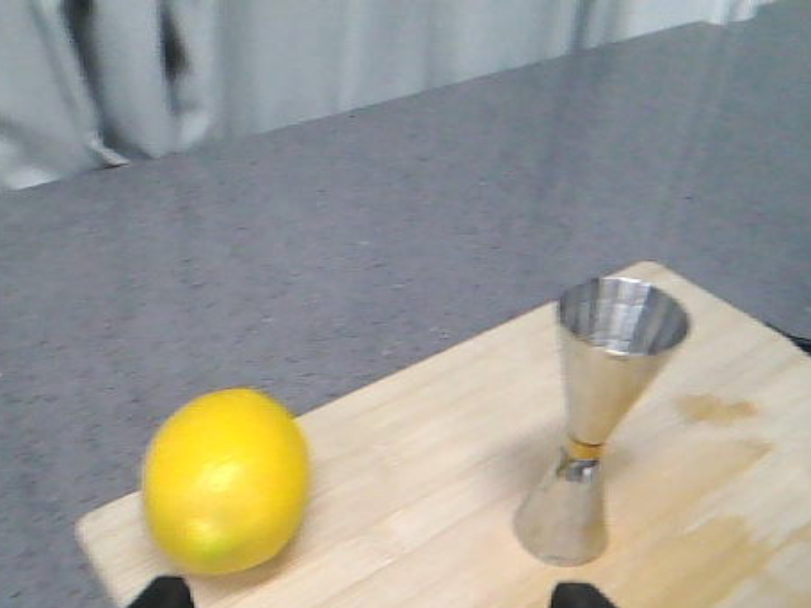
Determine whether the lemon is wider than 3 cm.
A) No
B) Yes
Answer:
B)
If you measured straight from the lemon located at (x=224, y=461) to the jigger located at (x=625, y=328) with a ruler, what would you get?
A) 15.5 cm
B) 29.4 cm
Answer:
A)
What distance is the jigger from the camera at?
A) 64.5 cm
B) 16.2 cm
C) 32.4 cm
Answer:
C)
